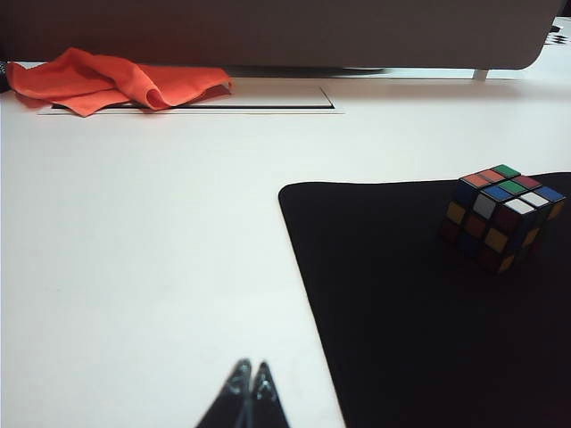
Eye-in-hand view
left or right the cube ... right
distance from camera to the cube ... 29.3cm
